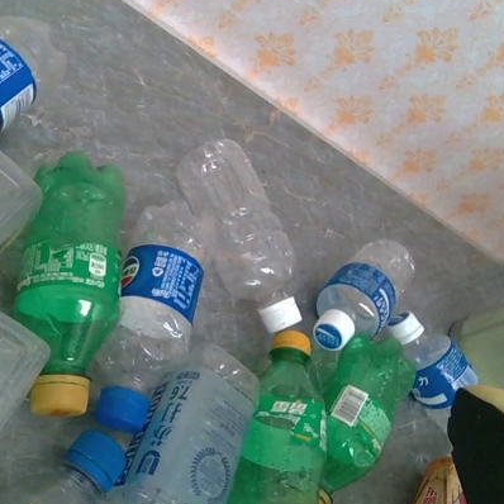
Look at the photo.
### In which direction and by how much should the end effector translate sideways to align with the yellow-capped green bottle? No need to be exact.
left by 0.08 m

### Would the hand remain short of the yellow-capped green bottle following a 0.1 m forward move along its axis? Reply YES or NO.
YES

